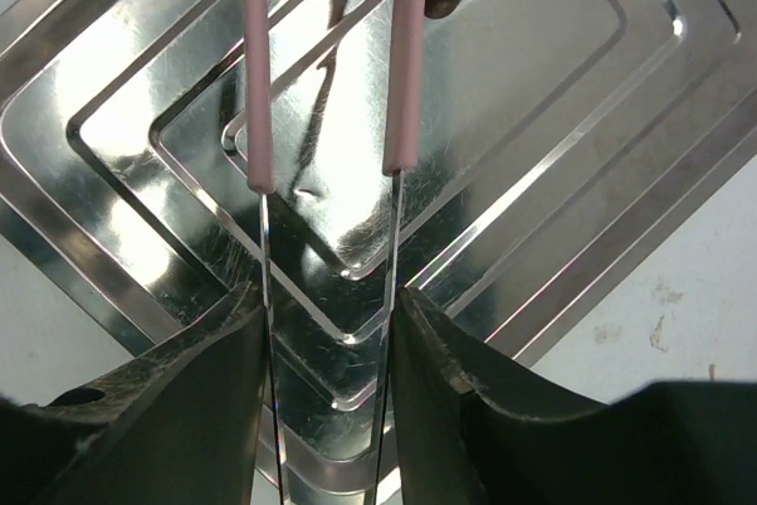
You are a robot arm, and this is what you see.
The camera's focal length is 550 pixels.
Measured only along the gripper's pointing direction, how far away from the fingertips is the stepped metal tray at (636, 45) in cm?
14.4 cm
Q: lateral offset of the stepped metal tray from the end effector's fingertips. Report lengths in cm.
Right by 14.3 cm
